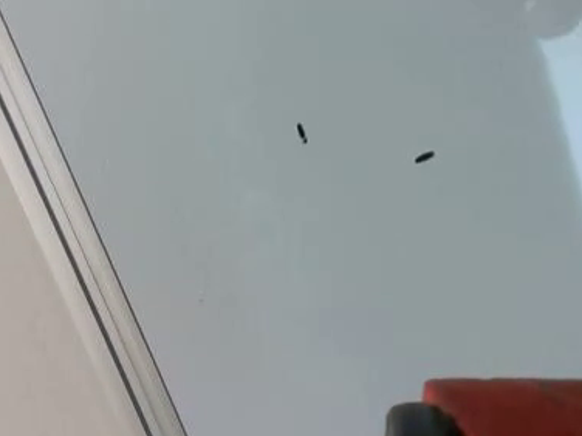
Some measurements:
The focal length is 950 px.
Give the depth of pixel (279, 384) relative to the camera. 29.8 cm
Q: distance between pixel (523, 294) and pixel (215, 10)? 13.0 cm
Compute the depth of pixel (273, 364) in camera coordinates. 29.7 cm
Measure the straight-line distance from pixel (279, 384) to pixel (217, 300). 3.3 cm
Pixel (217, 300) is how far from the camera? 29.5 cm
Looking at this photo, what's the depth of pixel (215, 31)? 28.7 cm
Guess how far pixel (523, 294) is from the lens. 29.9 cm
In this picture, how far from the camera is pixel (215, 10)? 28.6 cm
